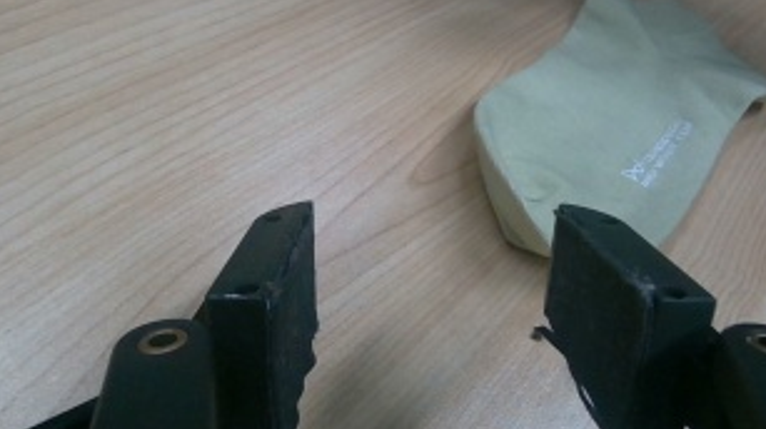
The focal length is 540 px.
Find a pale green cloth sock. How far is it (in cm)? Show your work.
Location: (607, 123)
Endpoints: (535, 63), (686, 205)
Span in pixels = √((686 − 535)² + (205 − 63)²) = 207 px
True span ≈ 7.8 cm
Depth = focal length × true span ÷ span in pixels = 540 × 7.8 ÷ 207 = 20.3 cm
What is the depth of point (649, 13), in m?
0.253
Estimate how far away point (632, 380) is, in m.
0.075
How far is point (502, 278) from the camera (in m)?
0.154
